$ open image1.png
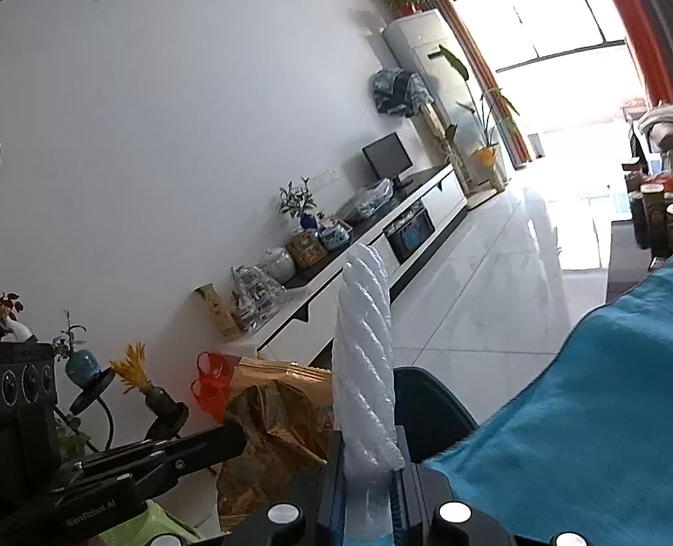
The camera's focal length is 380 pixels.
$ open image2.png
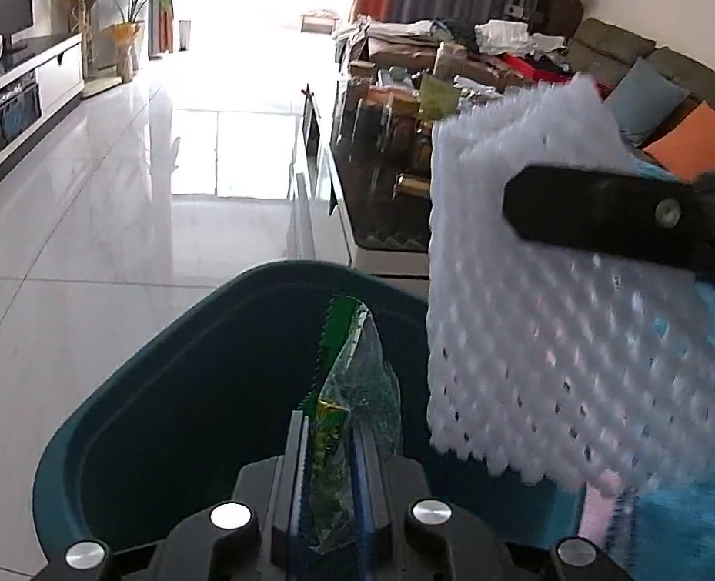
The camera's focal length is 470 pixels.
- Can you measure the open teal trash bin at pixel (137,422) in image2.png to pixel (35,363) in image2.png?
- The distance from the open teal trash bin at pixel (137,422) in image2.png to pixel (35,363) in image2.png is 95 cm.
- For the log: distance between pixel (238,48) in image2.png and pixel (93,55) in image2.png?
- The 3D distance between pixel (238,48) in image2.png and pixel (93,55) in image2.png comes to 130 cm.
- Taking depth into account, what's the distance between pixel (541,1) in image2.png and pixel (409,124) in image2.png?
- Pixel (409,124) in image2.png lies at a distance from pixel (541,1) in image2.png of about 290 cm.
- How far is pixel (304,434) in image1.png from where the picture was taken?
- Looking through the camera, pixel (304,434) in image1.png is about 20 cm away.
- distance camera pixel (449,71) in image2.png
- The distance from the camera to pixel (449,71) in image2.png comes out to 157 cm.
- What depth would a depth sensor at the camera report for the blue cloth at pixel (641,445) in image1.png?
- The distance from the camera to the blue cloth at pixel (641,445) in image1.png is 13 cm.
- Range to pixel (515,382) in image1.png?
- The estimated depth of pixel (515,382) in image1.png from the camera is 111 cm.
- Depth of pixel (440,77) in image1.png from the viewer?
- The scene depth at pixel (440,77) in image1.png is 276 cm.
